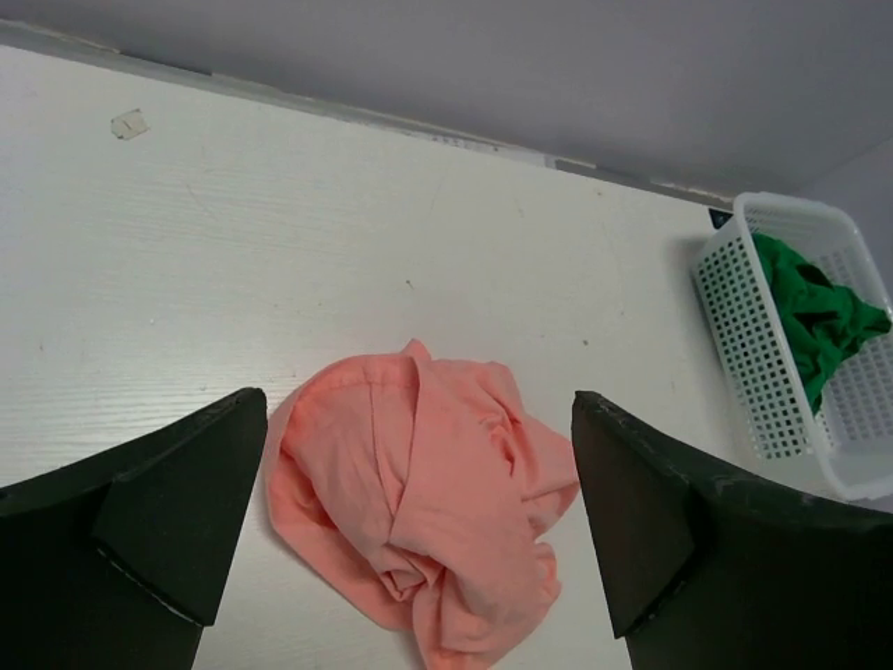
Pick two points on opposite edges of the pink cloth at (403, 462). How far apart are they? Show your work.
Physical size ≈ 26.0 cm
Endpoints: (311, 380), (554, 598)
Size in pixels = √((554 − 311)² + (598 − 380)²) = 326 px
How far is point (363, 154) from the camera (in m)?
0.536
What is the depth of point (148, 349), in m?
0.396
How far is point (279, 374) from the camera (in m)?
0.431
